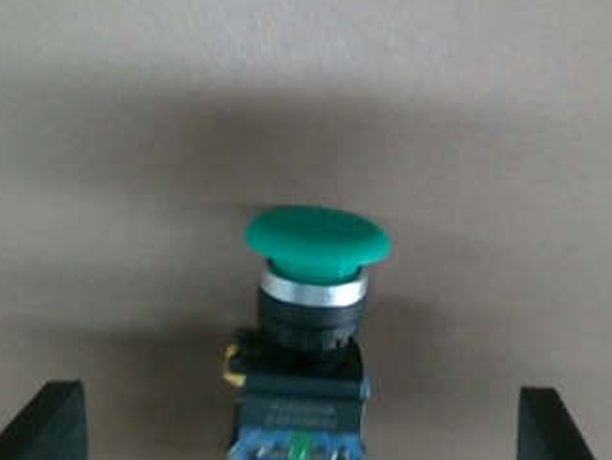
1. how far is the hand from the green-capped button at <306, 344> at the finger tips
2.8 cm
